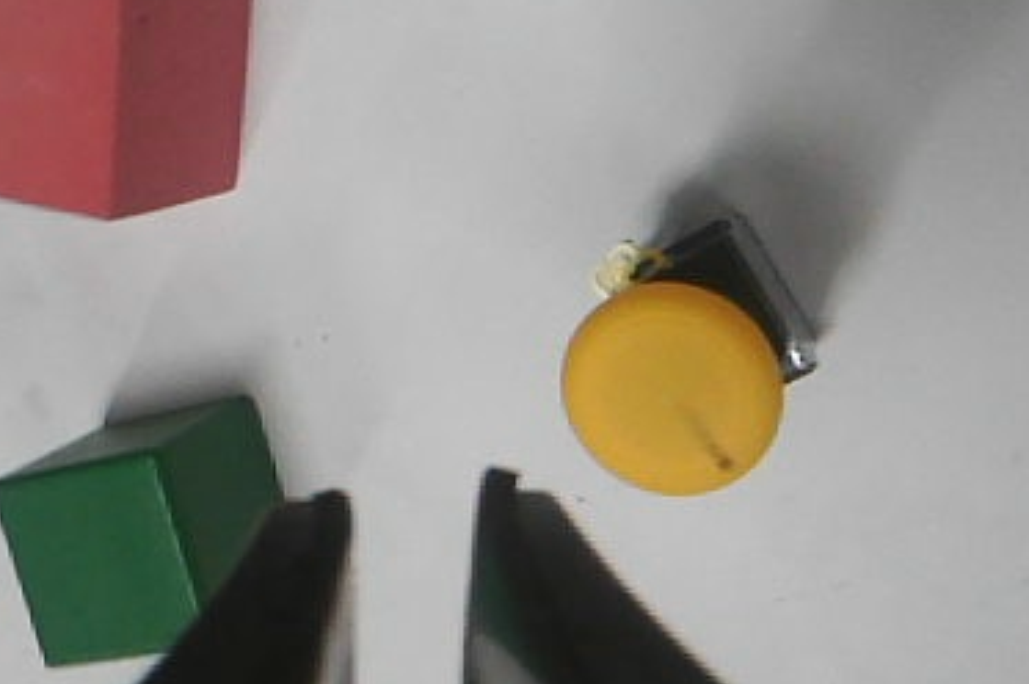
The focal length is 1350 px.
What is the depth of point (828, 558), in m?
0.300
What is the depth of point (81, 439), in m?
0.355
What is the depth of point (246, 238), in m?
0.337
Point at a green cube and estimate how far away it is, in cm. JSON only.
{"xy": [131, 522], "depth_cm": 30.7}
